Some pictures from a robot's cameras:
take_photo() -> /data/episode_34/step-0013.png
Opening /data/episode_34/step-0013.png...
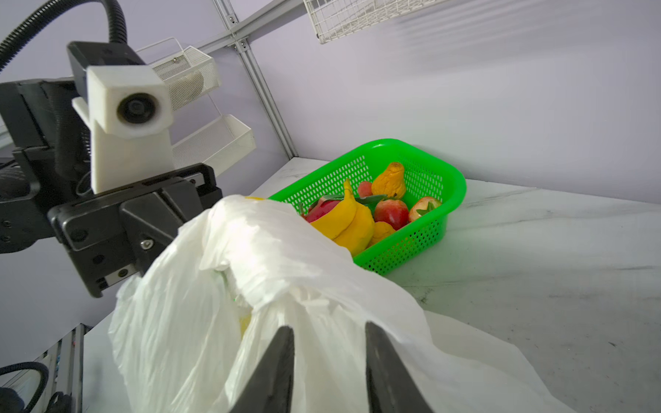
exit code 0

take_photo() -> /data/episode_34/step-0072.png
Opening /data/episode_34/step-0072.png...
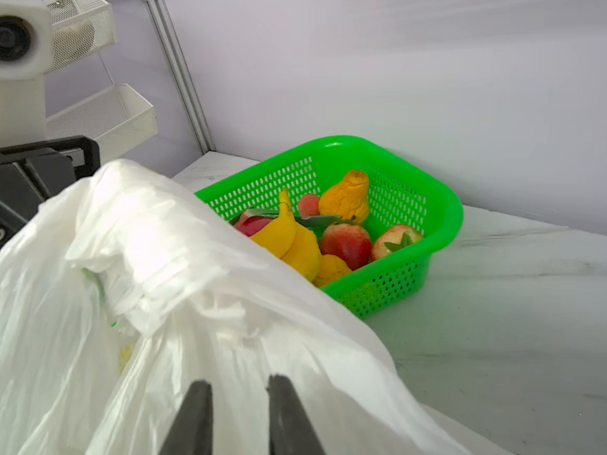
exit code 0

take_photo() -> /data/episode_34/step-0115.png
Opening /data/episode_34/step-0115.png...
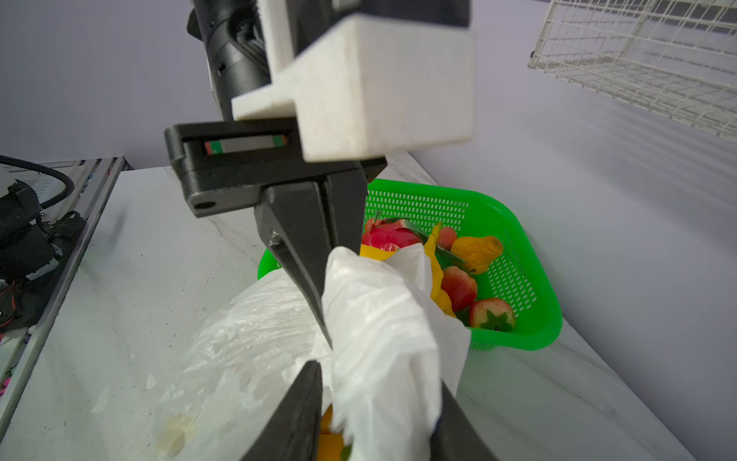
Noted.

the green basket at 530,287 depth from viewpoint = 352 mm
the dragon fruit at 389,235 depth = 382 mm
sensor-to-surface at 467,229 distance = 485 mm
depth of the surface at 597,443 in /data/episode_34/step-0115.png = 306 mm
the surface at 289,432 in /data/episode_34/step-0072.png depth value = 74 mm
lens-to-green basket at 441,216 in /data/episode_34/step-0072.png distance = 377 mm
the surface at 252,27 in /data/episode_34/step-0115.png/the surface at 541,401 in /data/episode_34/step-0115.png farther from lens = The surface at 541,401 in /data/episode_34/step-0115.png
